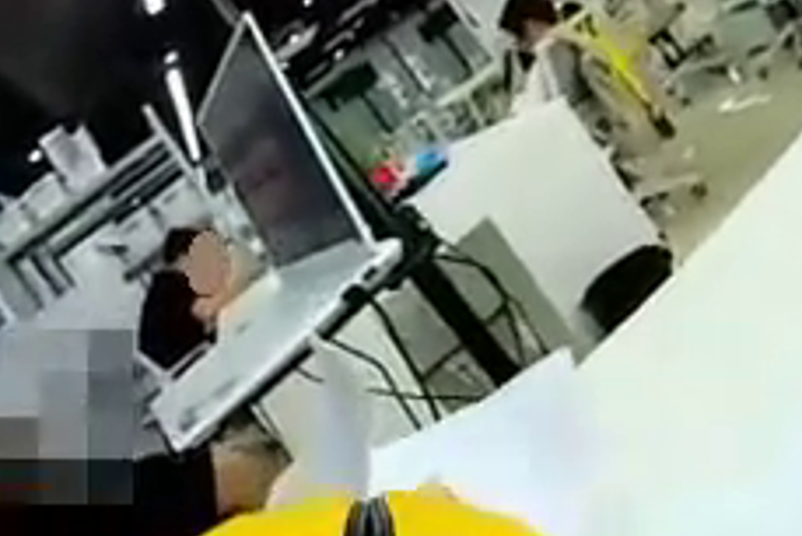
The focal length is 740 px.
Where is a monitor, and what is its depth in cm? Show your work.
Position in the image: (257, 127)
Edge pixels: (222, 68), (321, 250)
Size in the image = sqrt((321 - 222)^2 + (250 - 68)^2) = 207 px
Actual size ≈ 21.9 cm
Distance from the camera = focal length * actual size / size in the image = 740 * 21.9 / 207 = 78.3 cm
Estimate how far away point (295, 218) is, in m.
0.780
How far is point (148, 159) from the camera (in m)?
4.673
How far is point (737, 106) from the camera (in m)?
3.339
